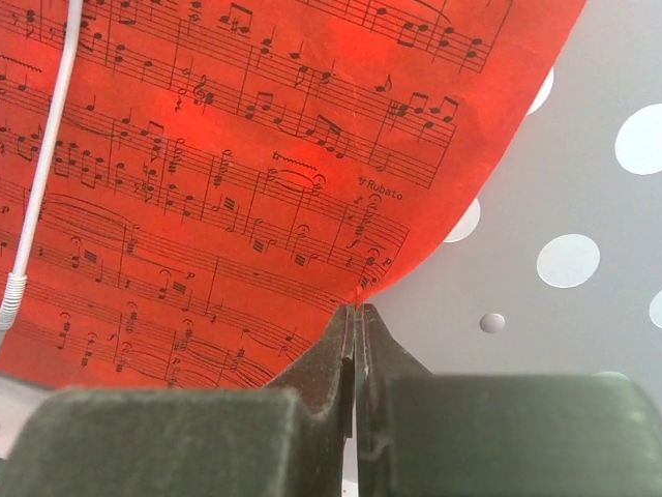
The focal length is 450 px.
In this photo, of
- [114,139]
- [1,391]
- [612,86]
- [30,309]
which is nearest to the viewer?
[612,86]

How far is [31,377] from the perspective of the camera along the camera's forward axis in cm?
19.4

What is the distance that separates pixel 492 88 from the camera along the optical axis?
0.114m

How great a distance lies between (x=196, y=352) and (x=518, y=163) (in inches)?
5.20

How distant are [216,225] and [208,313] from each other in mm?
36

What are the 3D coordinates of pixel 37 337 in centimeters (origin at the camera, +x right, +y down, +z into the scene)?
(-11.4, 3.5, 18.1)

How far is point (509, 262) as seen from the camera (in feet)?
0.468

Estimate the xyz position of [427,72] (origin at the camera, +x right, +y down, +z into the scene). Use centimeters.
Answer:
(2.5, -4.6, 11.5)

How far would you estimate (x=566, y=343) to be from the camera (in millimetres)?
154

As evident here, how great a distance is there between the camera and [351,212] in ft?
0.447

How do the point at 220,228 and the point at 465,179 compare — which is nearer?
the point at 465,179

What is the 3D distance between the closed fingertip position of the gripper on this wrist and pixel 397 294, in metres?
0.022

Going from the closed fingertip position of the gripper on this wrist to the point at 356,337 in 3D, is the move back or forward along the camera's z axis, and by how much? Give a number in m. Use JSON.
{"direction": "back", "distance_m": 0.041}

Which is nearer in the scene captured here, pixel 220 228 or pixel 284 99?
pixel 284 99

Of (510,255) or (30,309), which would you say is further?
(30,309)

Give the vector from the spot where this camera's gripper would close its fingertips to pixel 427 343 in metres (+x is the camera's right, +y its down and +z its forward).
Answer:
(0.033, 0.016, 0.013)

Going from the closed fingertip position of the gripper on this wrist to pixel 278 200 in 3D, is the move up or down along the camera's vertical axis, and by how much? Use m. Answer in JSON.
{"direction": "up", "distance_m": 0.034}

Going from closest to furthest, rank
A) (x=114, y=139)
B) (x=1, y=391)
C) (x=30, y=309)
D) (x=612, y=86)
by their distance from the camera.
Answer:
(x=612, y=86), (x=114, y=139), (x=30, y=309), (x=1, y=391)

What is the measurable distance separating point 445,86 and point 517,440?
0.104 metres

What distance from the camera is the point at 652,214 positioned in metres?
0.128

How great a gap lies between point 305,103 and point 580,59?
0.242ft

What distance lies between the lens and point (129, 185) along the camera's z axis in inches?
5.77

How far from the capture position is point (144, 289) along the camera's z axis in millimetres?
165

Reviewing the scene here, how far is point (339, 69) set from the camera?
119 mm

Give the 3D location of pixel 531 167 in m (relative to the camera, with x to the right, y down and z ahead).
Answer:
(0.059, -0.024, 0.128)

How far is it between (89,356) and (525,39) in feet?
0.613

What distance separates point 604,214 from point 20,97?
0.180 m
